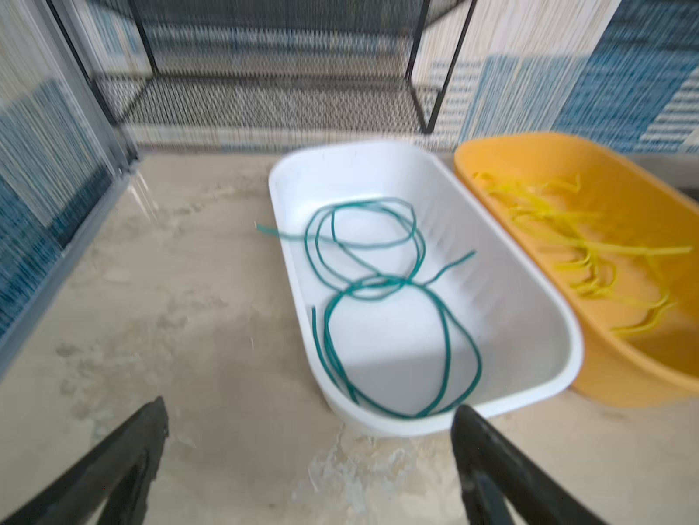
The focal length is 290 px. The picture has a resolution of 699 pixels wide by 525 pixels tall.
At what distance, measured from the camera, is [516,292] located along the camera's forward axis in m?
0.224

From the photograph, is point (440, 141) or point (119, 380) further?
point (440, 141)

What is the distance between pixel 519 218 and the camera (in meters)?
0.350

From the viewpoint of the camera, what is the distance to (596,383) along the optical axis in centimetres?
21.7

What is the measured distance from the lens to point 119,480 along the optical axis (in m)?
0.068

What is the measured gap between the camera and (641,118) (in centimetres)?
48.3

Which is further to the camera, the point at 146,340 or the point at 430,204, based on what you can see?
the point at 430,204

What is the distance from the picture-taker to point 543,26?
0.382 metres

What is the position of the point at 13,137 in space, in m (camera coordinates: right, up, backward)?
(-0.345, 0.120, -0.252)

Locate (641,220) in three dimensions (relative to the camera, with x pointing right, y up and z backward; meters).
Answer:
(0.261, 0.036, -0.307)

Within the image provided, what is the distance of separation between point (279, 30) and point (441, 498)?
432mm

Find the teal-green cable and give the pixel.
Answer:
[378,283]

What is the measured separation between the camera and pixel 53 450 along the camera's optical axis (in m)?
0.167

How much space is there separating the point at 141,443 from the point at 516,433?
0.224 meters

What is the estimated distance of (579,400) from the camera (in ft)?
0.771

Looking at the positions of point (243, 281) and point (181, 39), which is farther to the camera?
point (181, 39)

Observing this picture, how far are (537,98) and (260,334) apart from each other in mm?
472

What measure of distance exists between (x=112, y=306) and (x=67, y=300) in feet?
0.148
